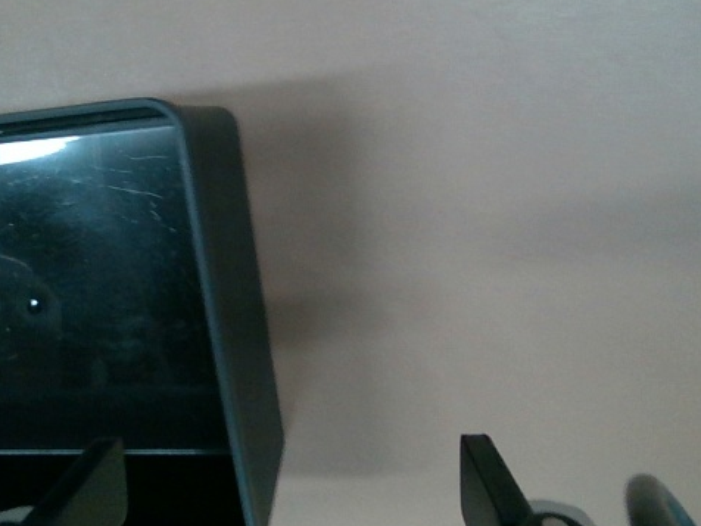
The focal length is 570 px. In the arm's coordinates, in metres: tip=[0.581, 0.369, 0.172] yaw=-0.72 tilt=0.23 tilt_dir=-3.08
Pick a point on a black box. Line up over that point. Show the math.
Black box: at (59, 293)
Spot straight below the gripper: (357, 261)
Gap right in the image ≈ -0.182 m
Gap up in the image ≈ -0.024 m
Image right, in the arm's axes = (cos(yaw), sin(yaw)) = (cos(-0.72), sin(-0.72)) = (0.752, -0.659)
Image up, in the arm's axes = (-sin(yaw), cos(yaw)) = (0.659, 0.752)
Move = gap right · image right + gap up · image up = -0.182 · (0.752, -0.659) + (-0.024) · (0.659, 0.752) = (-0.153, 0.102) m
New position = tip + move = (0.581, 0.369) + (-0.153, 0.102) = (0.428, 0.471) m
Distance to move = √((-0.153)² + 0.102²) = 0.184 m
Lined up to begin with (within 0.02 m)? 0.184 ≥ 0.02, so no
